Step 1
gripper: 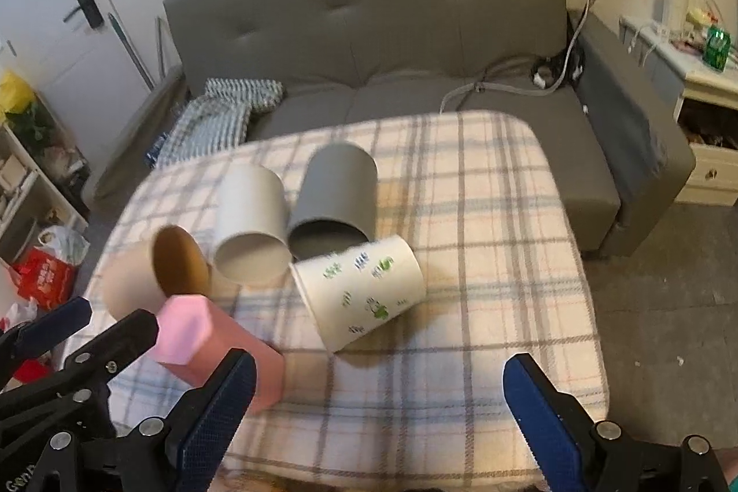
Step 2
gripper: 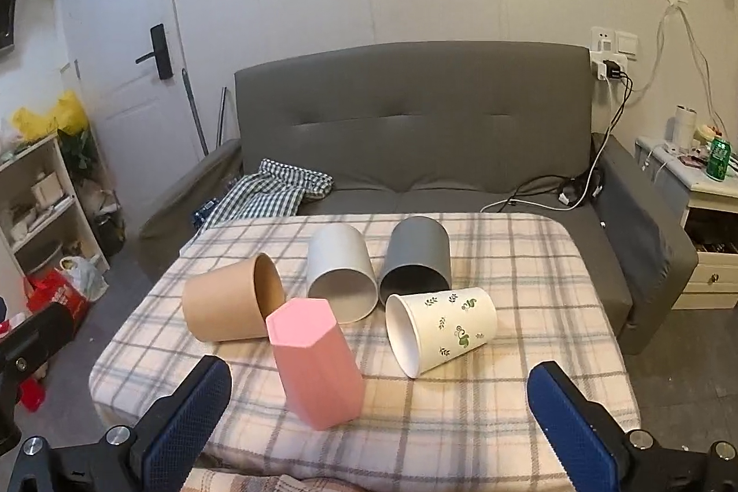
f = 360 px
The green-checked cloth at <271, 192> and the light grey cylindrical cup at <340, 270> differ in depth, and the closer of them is the light grey cylindrical cup.
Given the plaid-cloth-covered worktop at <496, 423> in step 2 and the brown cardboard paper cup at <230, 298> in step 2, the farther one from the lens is the brown cardboard paper cup.
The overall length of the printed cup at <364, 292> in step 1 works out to 8.1 centimeters.
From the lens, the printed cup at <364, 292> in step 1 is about 23.4 centimeters away.
